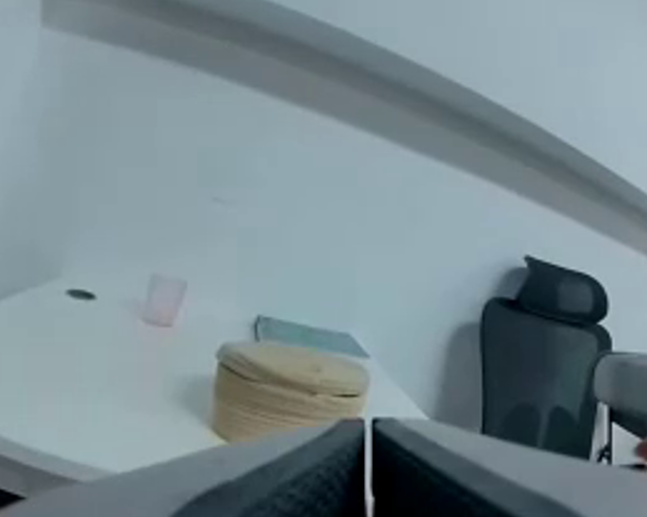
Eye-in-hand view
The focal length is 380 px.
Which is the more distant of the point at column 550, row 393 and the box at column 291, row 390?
The point at column 550, row 393.
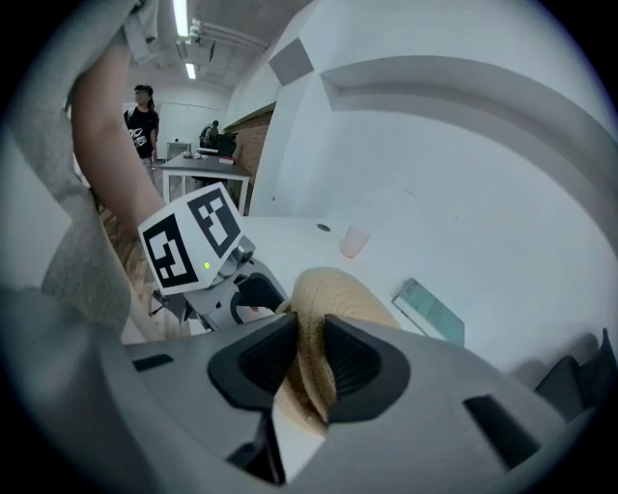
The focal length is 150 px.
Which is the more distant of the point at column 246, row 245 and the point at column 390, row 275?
The point at column 390, row 275.
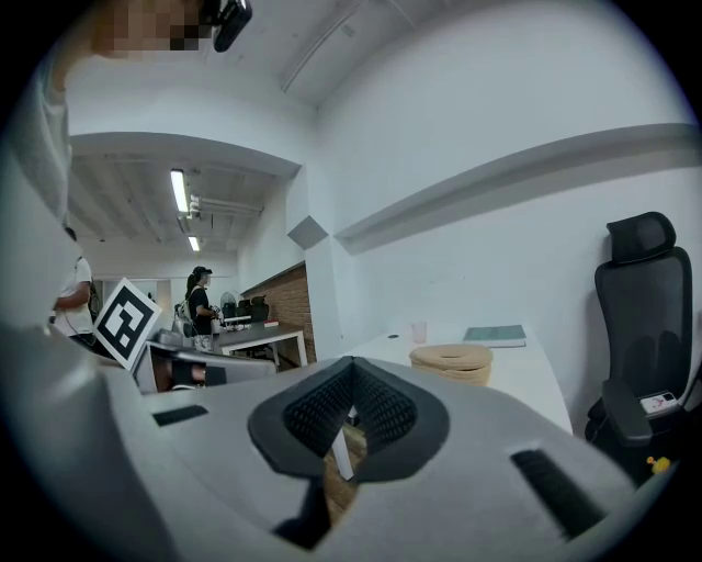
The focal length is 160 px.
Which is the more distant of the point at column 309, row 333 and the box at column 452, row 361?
The point at column 309, row 333.
